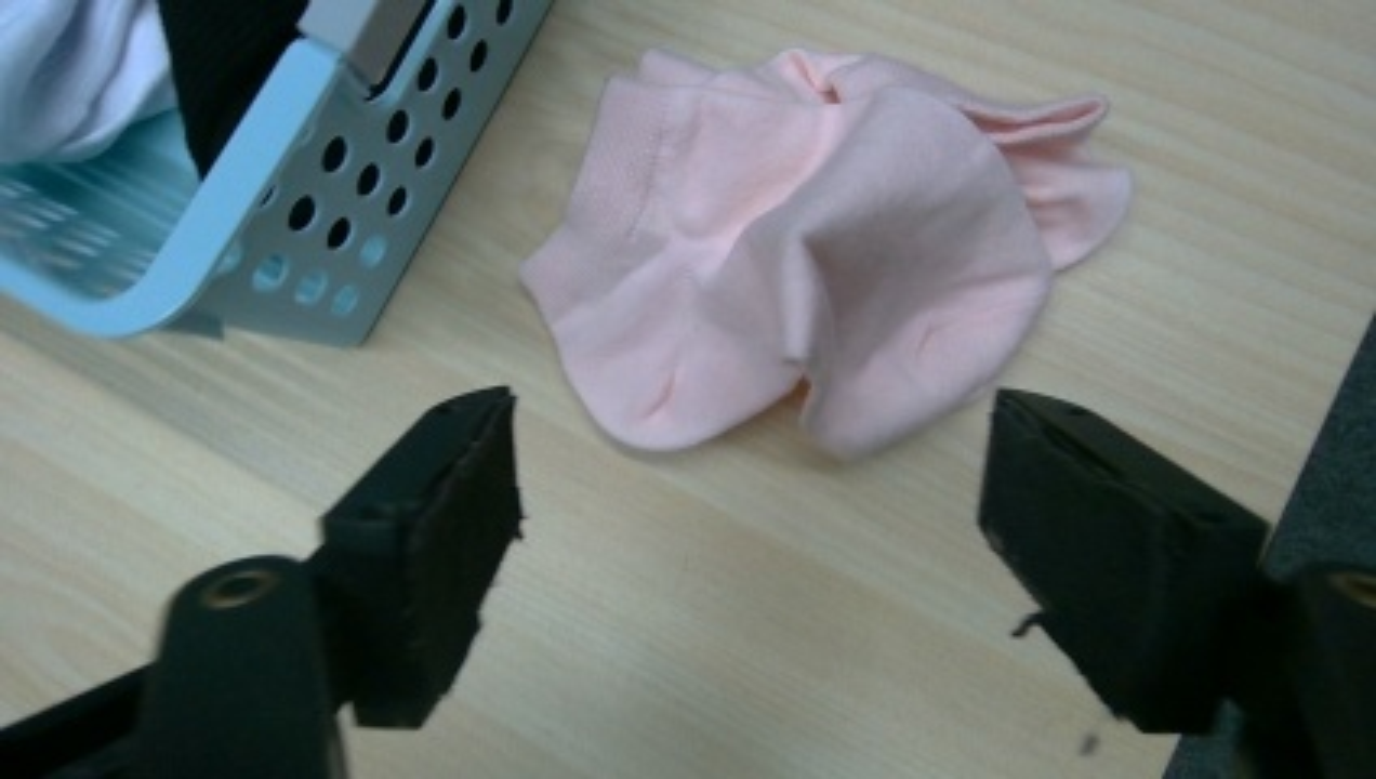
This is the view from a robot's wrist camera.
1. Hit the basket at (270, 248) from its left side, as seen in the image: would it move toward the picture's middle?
yes
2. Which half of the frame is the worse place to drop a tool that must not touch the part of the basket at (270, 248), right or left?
left
